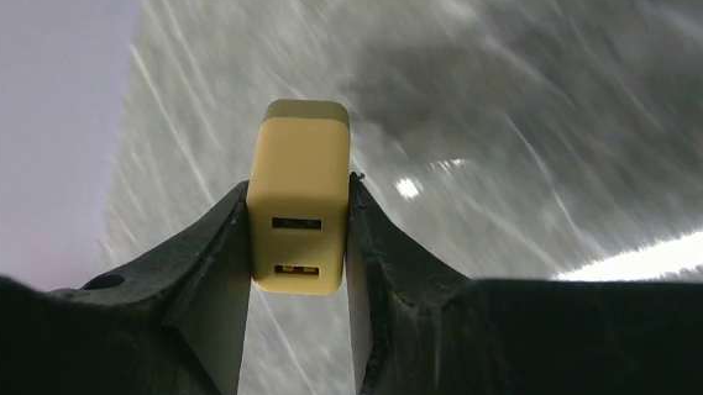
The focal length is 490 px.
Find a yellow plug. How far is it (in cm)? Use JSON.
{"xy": [298, 191], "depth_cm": 12.4}
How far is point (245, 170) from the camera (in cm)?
25.1
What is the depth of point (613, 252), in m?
0.125
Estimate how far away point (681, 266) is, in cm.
11.5
